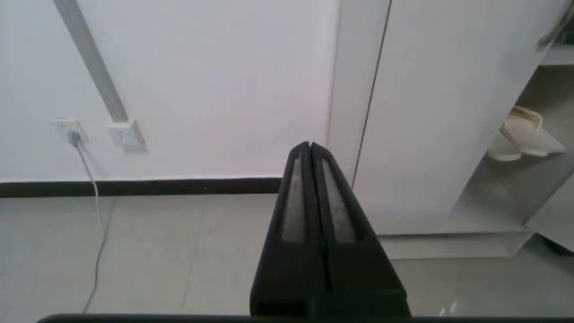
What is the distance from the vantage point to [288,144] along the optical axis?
0.747 metres

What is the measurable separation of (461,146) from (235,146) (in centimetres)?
49.8

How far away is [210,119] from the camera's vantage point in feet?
2.271

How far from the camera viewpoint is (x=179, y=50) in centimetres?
58.3

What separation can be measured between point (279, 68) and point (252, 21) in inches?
4.10

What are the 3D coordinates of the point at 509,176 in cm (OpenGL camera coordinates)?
(52.8, -2.8, -67.7)

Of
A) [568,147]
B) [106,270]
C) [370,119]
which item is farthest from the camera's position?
[106,270]

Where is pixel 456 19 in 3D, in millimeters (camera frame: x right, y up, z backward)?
(197, 166, -330)

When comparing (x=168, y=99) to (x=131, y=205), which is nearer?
(x=168, y=99)

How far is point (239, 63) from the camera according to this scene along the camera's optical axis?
0.605 m

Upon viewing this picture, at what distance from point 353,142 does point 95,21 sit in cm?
52.5

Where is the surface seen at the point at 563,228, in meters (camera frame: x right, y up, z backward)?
(0.563, -0.130, -0.581)

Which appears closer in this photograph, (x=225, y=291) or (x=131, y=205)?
(x=225, y=291)

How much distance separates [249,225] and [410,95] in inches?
21.09

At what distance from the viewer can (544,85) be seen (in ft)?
1.914

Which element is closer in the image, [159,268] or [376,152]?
[376,152]

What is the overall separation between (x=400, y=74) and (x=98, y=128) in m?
0.682

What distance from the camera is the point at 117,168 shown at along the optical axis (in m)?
0.786

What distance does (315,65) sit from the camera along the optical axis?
2.000 ft

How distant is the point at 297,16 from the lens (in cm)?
54.7

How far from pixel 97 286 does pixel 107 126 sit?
374mm

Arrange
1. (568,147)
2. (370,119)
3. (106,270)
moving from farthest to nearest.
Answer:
1. (106,270)
2. (568,147)
3. (370,119)

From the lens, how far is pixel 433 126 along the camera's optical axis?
0.432 metres
